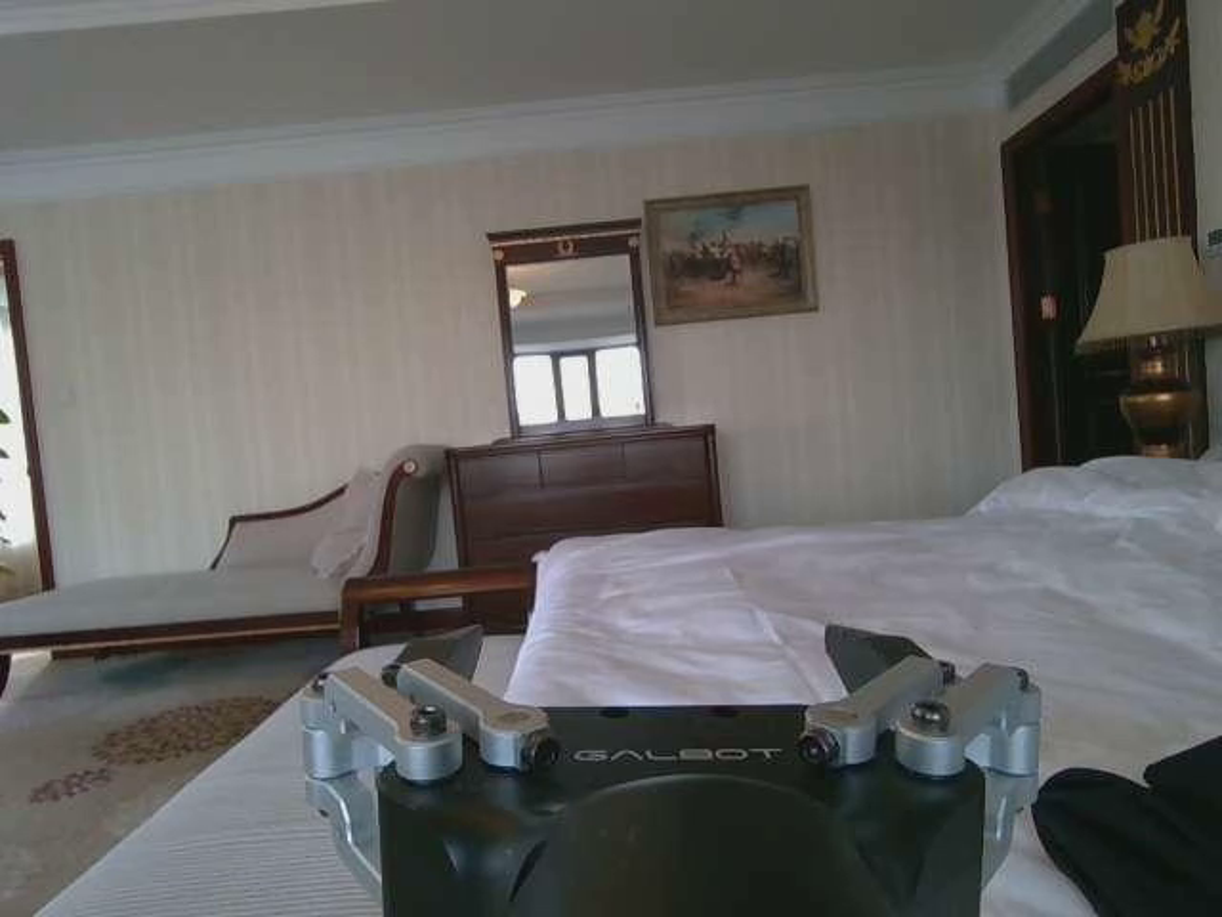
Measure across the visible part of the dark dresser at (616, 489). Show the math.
Actual size ≈ 111.8 cm
Edge pixels: (454, 508), (716, 478)
Apparent size = sqrt((716 - 454)^2 + (508 - 478)^2) = 264 px
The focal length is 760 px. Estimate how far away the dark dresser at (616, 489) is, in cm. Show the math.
Distance = focal length * actual size / apparent size = 760 * 111.8 / 264 = 321.8 cm
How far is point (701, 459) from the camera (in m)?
3.21
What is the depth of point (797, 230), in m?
3.63
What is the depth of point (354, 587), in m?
1.75
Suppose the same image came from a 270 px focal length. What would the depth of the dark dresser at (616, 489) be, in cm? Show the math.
Distance = focal length * actual size / apparent size = 270 * 111.8 / 264 = 114.3 cm
